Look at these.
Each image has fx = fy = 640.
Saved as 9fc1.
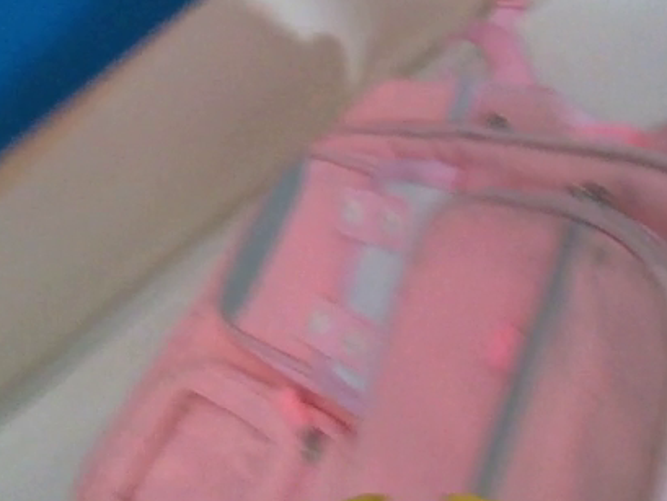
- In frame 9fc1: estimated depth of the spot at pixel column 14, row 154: 41.2 centimeters
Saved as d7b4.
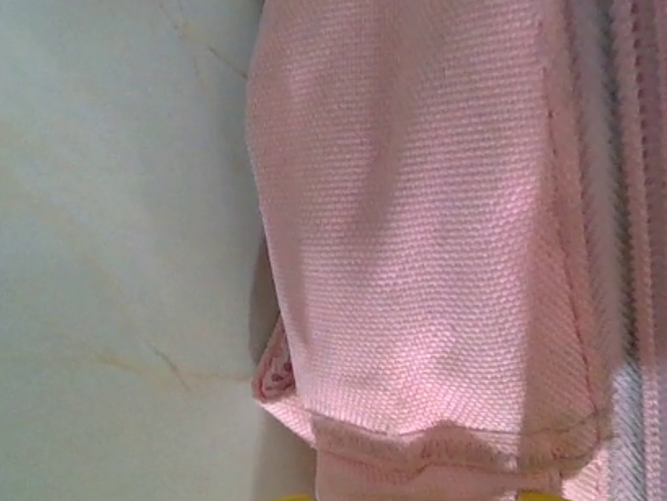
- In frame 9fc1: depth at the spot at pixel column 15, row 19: 36.5 centimeters
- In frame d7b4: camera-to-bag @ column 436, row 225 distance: 7.7 centimeters
